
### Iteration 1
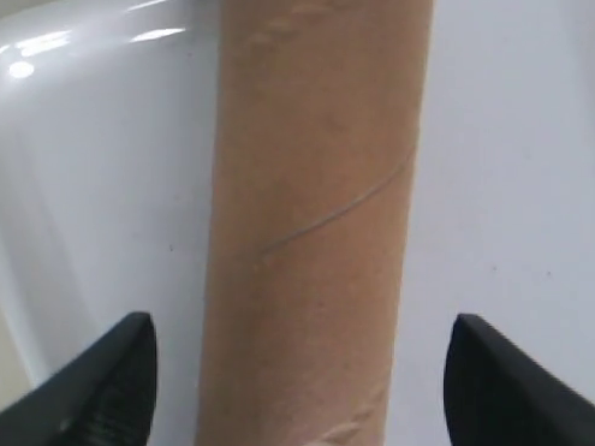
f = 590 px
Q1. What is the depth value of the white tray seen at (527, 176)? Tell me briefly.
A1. 0.173 metres or so.

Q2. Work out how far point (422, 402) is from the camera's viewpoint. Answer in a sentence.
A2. The depth is 0.186 metres.

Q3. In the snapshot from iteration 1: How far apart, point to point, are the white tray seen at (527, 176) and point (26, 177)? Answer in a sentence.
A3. They're about 0.146 metres apart.


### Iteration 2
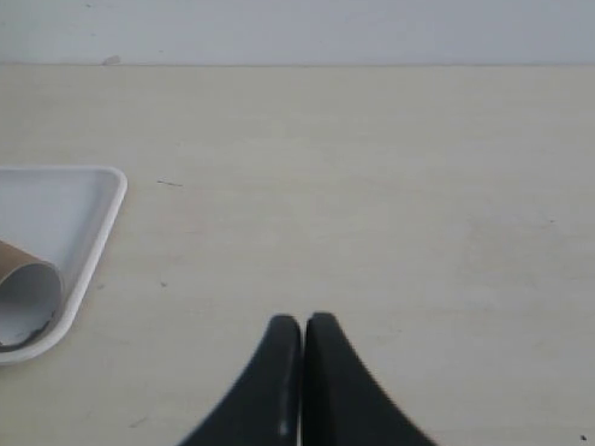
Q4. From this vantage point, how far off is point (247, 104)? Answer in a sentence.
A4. It's about 0.589 metres away.

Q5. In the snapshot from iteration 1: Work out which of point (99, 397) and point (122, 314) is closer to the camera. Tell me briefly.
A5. Point (99, 397).

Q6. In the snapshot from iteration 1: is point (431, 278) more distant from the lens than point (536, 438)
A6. Yes

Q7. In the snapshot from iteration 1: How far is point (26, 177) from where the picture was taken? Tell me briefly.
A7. Depth: 0.173 metres.

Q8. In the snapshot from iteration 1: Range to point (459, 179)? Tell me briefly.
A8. 0.174 metres, roughly.

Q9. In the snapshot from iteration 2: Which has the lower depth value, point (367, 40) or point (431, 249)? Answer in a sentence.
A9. It's point (431, 249).

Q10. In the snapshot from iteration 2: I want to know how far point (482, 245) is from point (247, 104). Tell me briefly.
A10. Close to 0.288 metres.

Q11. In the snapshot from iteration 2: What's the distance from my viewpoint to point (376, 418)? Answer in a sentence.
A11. The camera is 0.081 metres from point (376, 418).

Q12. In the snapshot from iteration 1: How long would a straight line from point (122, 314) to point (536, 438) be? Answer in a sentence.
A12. It comes to 0.131 metres.

